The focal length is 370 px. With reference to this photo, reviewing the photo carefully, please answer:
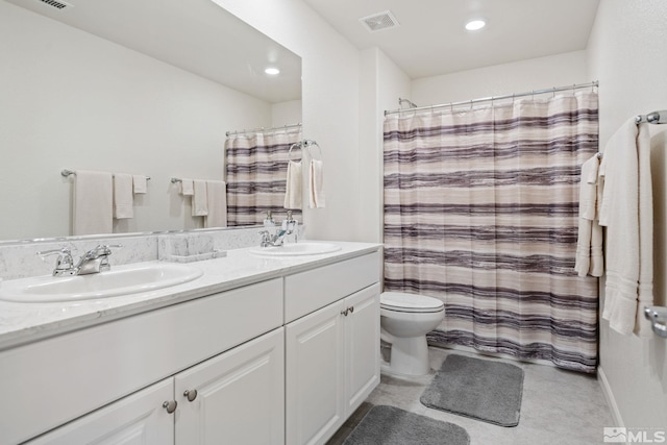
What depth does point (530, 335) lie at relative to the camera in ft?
8.34

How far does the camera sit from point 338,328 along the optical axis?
166 cm

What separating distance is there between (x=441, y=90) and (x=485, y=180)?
45.3 inches

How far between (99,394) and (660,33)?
1845 millimetres

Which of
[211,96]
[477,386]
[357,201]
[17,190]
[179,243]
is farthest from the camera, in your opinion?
[357,201]

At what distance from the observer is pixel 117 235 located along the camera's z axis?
1.37m

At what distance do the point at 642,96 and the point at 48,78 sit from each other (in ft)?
6.84

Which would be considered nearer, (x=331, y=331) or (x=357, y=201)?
(x=331, y=331)

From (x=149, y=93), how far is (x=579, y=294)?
2672mm

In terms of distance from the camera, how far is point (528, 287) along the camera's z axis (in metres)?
2.55

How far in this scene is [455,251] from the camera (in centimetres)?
273

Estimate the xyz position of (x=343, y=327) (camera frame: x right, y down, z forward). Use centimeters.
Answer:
(5, 49, 170)

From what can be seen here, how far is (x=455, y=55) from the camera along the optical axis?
9.68 ft

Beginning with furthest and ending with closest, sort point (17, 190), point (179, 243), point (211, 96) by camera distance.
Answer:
point (211, 96) > point (179, 243) > point (17, 190)

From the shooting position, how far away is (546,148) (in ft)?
8.09

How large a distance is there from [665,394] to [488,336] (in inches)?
61.2

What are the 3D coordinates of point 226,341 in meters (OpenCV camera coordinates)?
(-0.32, 0.35, 1.08)

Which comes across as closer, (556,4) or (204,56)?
(204,56)

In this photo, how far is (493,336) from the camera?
8.66ft

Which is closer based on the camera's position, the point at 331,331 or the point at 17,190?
the point at 17,190

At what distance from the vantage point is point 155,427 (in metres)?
0.88

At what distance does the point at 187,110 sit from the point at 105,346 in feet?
3.78

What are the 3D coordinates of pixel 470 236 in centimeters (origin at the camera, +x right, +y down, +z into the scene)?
(101, 10, 269)
